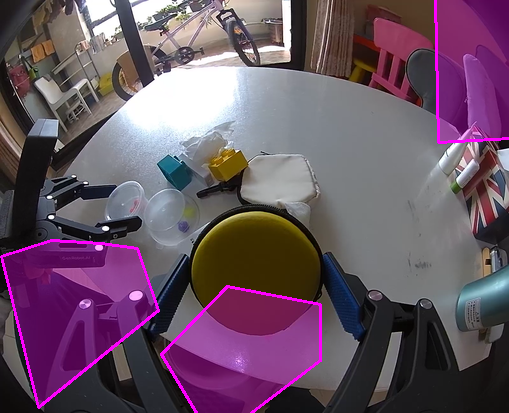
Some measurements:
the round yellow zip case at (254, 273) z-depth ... 96 mm.
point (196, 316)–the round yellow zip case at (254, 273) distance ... 98 mm.
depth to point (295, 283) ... 95 mm.
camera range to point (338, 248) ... 171 mm.
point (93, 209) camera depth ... 220 mm.
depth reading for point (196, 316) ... 149 mm.
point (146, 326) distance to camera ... 58 mm.
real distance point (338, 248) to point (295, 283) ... 96 mm.
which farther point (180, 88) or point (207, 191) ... Point (180, 88).
